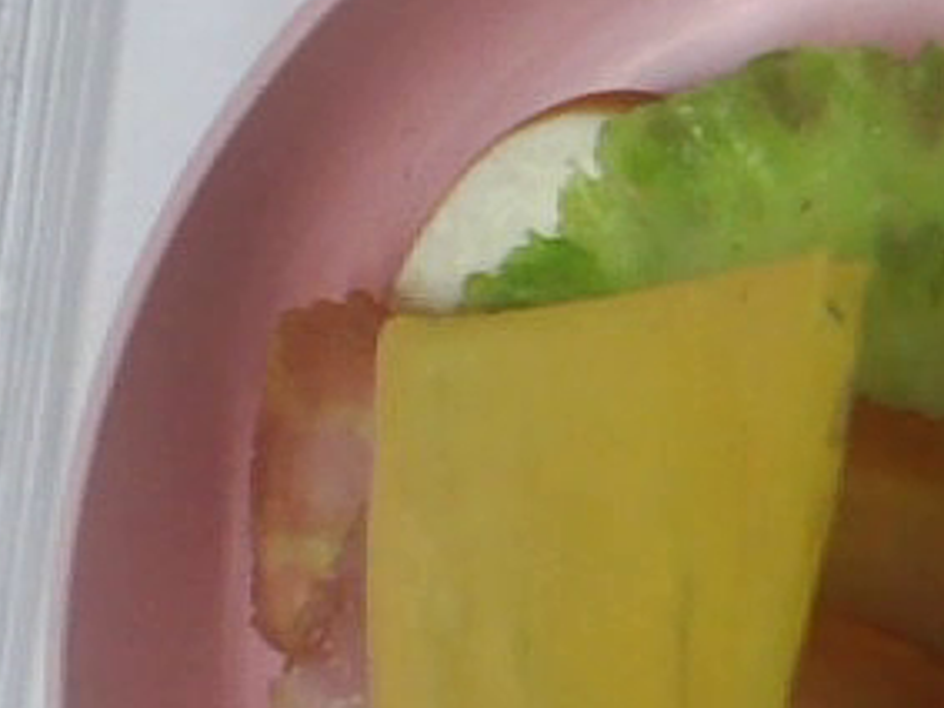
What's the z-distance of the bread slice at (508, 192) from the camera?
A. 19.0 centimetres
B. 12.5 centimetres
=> A.
